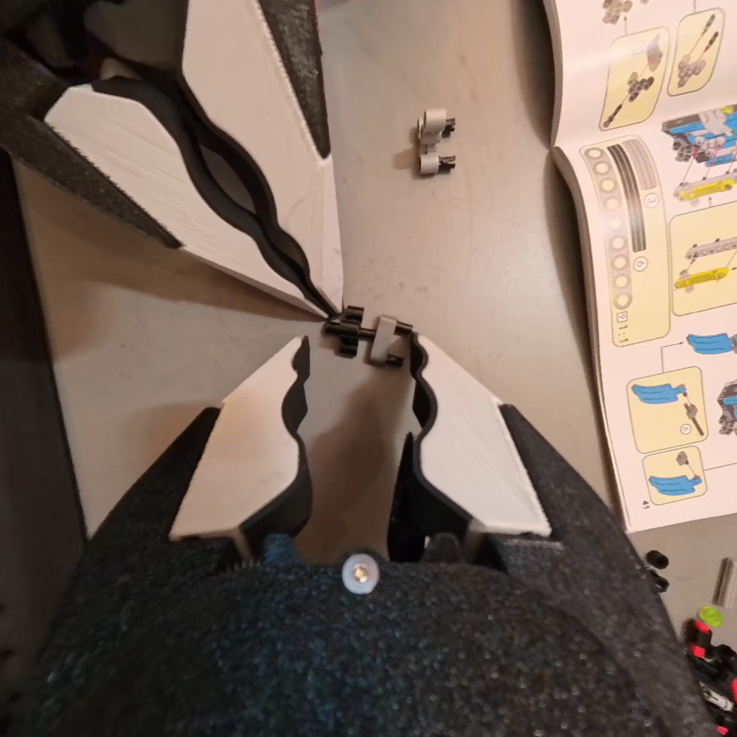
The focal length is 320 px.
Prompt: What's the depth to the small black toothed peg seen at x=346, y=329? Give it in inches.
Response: 5.9 inches

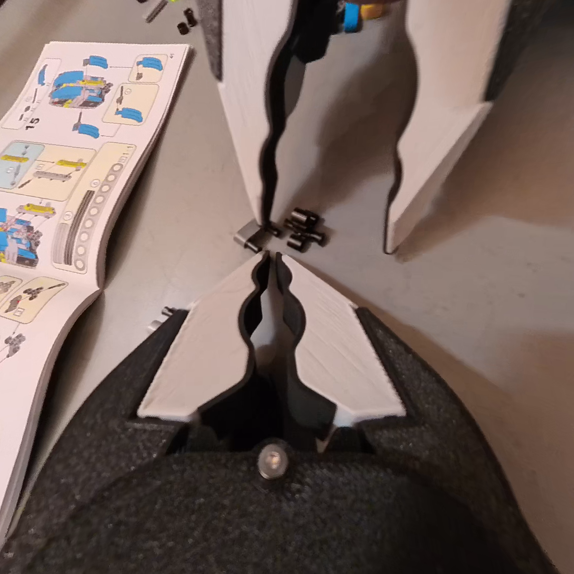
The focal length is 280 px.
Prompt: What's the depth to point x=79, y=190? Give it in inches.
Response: 6.5 inches

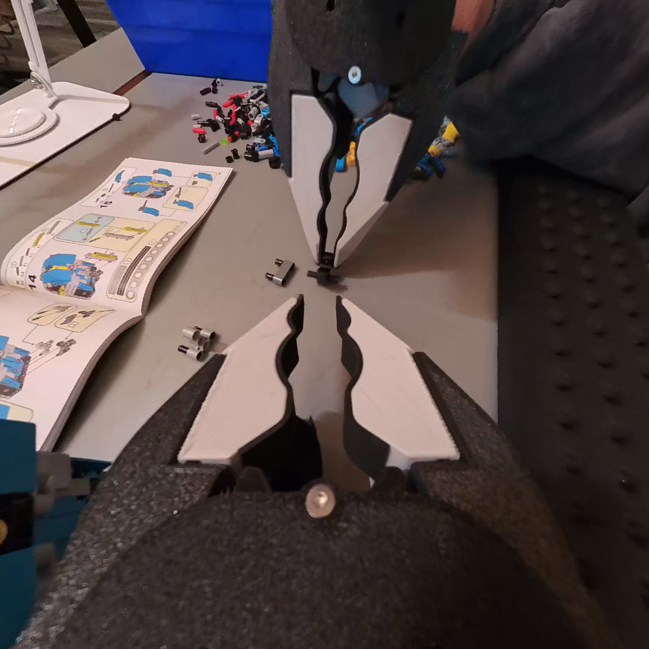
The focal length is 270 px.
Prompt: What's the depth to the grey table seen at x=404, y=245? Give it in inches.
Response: 9.3 inches

